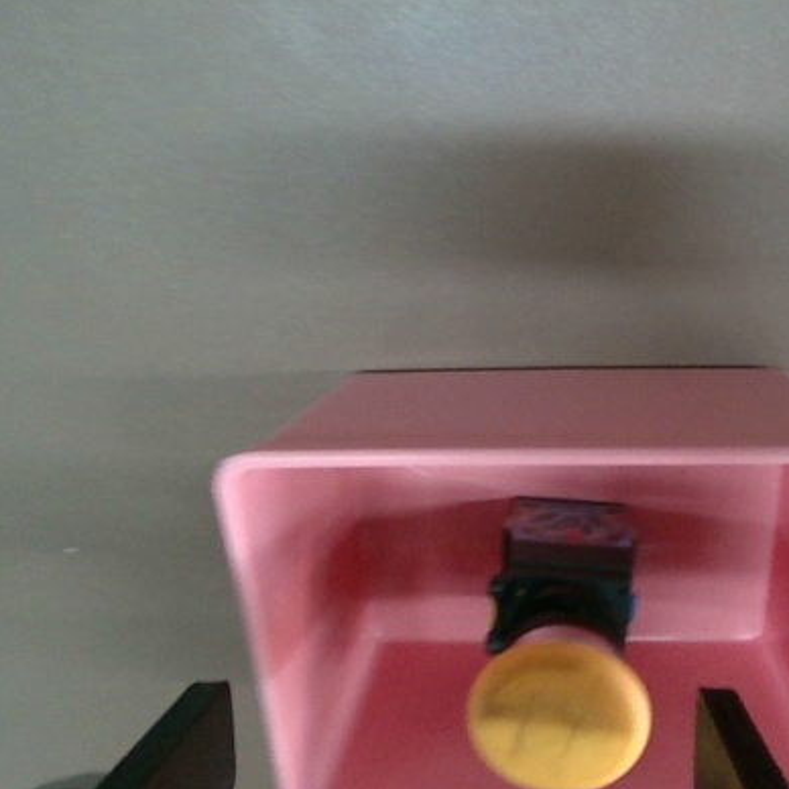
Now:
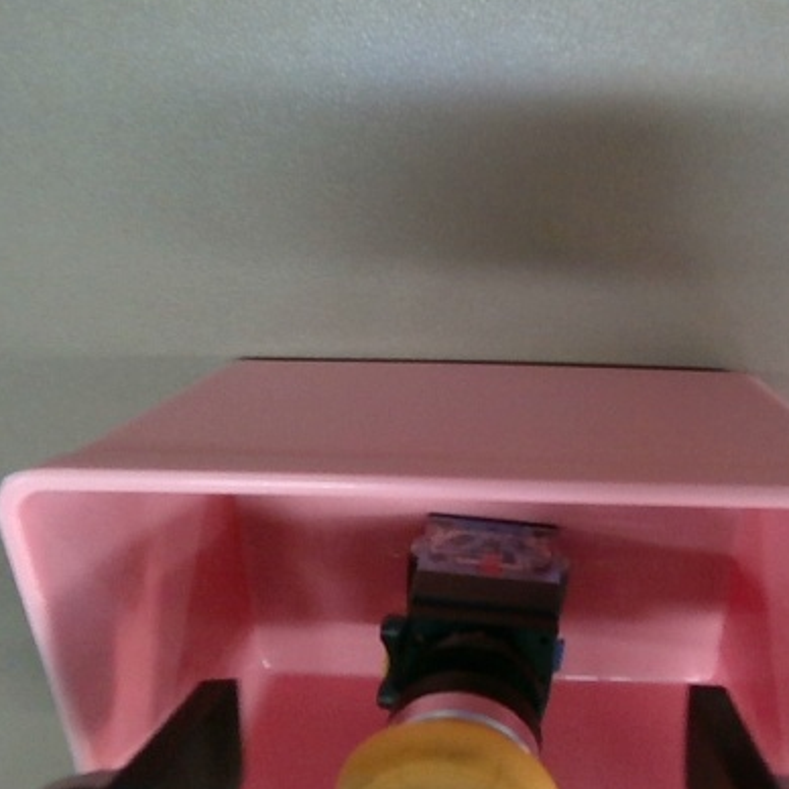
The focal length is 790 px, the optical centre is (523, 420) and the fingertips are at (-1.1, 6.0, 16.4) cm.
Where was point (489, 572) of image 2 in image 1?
[571, 540]
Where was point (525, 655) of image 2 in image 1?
[608, 603]
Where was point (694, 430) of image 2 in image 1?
[739, 410]
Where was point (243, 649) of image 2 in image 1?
[360, 620]
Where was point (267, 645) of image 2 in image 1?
[378, 617]
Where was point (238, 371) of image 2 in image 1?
[363, 381]
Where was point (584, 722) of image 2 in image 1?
[652, 674]
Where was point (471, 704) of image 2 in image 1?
[570, 633]
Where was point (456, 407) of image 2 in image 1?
[545, 402]
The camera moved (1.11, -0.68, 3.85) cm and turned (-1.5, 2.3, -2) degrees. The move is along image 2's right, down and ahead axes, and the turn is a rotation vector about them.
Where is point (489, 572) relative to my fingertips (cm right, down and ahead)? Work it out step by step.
Same point in image 1: (571, 540)
Lens distortion: small
Corrected for the turn = (571, 540) rotated by (1.5, -2.3, 2) degrees = (535, 520)
Shift in y = 520 − 572 = -52 px
Pixels from centre = 520 − 420 = 100 px
Depth = (focal length × move down − pixels from centre × move ahead) ÷ shift = (790 × (-0.68) − 100 × 3.85) ÷ (-52) = (-537.2 − 385) ÷ (-52) = -922.2 ÷ (-52) = 17.7 cm
Right of the camera = (x − centre x) × depth ÷ focal length = (489 − 523) × 17.7 ÷ 790 = -0.8 cm
Down from the camera = (y − centre y) × depth ÷ focal length = (572 − 420) × 17.7 ÷ 790 = 3.4 cm
From the fingertips = (right, down, depth) − fingertips = (-0.8, 3.4, 17.7) − (-1.1, 6.0, 16.4) = (0.3, -2.6, 1.3) cm
If I closed now, would that point be between the fingertips? no
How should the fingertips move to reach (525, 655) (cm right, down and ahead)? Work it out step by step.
Same point in image 1: (608, 603)
Lens distortion: small
Corrected for the turn = (608, 603) rotated by (1.5, -2.3, 2) degrees = (570, 583)
Shift in y = 583 − 655 = -72 px
Pixels from centre = 583 − 420 = 163 px
Depth = (focal length × move down − pixels from centre × move ahead) ÷ shift = (790 × (-0.68) − 163 × 3.85) ÷ (-72) = (-537.2 − 627.55) ÷ (-72) = -1164.75 ÷ (-72) = 16.2 cm
Right of the camera = (x − centre x) × depth ÷ focal length = (525 − 523) × 16.2 ÷ 790 = 0.0 cm
Down from the camera = (y − centre y) × depth ÷ focal length = (655 − 420) × 16.2 ÷ 790 = 4.8 cm
From the fingertips = (right, down, depth) − fingertips = (0.0, 4.8, 16.2) − (-1.1, 6.0, 16.4) = (1.1, -1.2, -0.2) cm
If I closed now, would that point be between the fingertips? maybe
